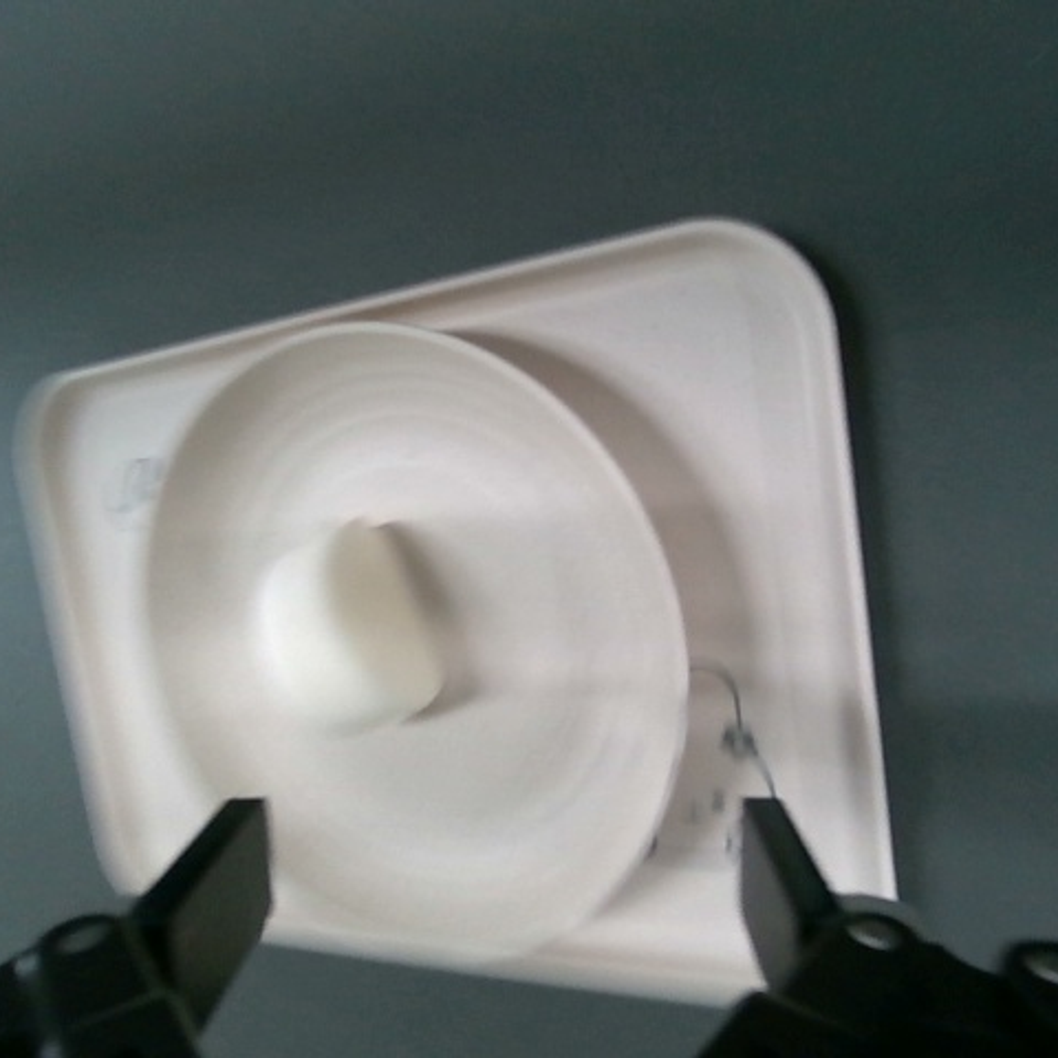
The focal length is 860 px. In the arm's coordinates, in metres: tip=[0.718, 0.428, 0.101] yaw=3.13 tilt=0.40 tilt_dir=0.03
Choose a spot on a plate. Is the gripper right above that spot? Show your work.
Plate: pixel (461, 832)
Where the gripper would land: (641, 683)
Gap right in the picture ≈ -0.064 m
Gap up in the picture ≈ -0.061 m
Picture right, in the arm's axes = (cos(yaw), sin(yaw)) = (cos(3.13), sin(3.13)) = (-1.000, 0.012)
Picture up, in the arm's axes = (-sin(yaw), cos(yaw)) = (-0.012, -1.000)
Move = gap right × picture right + gap up × picture up = -0.064 × (-1.000, 0.012) + (-0.061) × (-0.012, -1.000) = (0.065, 0.060) m
New position = tip + move = (0.718, 0.428) + (0.065, 0.060) = (0.783, 0.488) m
Distance to move = √(0.065² + 0.060²) = 0.088 m
Lined up (within 0.02 m)? 0.088 ≥ 0.02, so no
